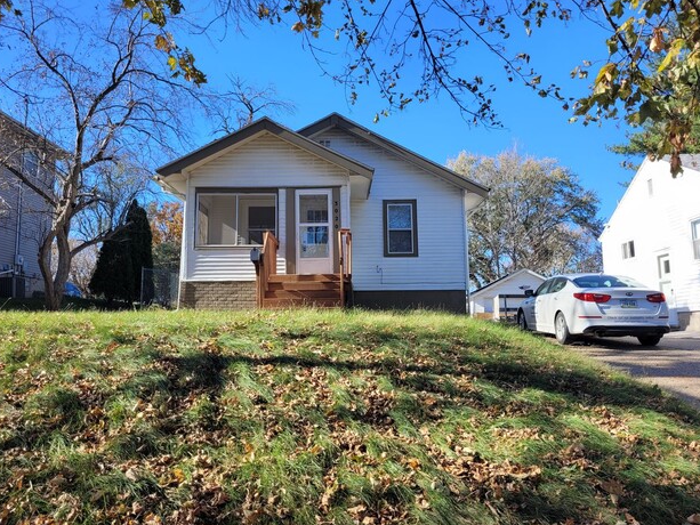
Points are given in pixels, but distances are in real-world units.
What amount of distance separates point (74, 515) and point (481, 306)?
33611 millimetres

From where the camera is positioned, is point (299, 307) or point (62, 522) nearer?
point (62, 522)

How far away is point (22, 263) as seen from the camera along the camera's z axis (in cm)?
1967

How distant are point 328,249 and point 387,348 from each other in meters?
6.79

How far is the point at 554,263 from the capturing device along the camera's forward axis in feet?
124

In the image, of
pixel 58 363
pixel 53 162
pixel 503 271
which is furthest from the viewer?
pixel 503 271

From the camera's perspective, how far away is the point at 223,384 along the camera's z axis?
15.6ft

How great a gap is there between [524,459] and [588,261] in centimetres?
3999

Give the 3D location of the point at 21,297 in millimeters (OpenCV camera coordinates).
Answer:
(-11490, 1215, 18478)

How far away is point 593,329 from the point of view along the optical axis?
9.79 meters

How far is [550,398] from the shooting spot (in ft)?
16.5

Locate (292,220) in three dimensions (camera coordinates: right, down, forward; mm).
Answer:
(-1359, -995, 12519)

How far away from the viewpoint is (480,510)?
332 cm

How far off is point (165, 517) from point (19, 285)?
19.2 m

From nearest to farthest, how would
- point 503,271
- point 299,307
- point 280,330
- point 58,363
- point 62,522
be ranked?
1. point 62,522
2. point 58,363
3. point 280,330
4. point 299,307
5. point 503,271

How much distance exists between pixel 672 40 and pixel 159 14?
4184 mm

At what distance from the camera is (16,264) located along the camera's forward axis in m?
19.2

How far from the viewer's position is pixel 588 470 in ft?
12.4

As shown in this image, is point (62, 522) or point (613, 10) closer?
point (62, 522)

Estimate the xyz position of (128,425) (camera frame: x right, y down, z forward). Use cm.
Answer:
(-168, 124, 402)

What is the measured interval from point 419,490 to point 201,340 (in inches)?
127

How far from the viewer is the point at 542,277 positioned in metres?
32.4

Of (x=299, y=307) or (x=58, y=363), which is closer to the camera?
(x=58, y=363)
